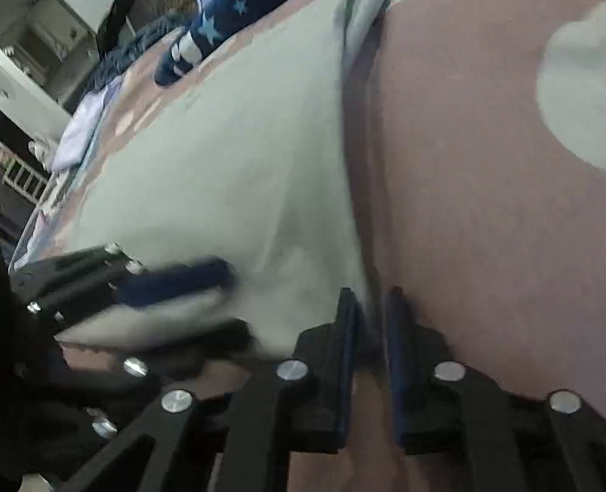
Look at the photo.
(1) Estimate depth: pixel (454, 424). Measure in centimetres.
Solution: 6.7 cm
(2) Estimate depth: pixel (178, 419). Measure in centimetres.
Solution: 7.1 cm
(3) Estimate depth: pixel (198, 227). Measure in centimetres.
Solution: 21.2 cm
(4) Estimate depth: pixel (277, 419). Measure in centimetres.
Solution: 7.0 cm
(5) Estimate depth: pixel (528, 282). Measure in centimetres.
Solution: 8.5 cm
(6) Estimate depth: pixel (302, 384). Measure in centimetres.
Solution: 8.2 cm
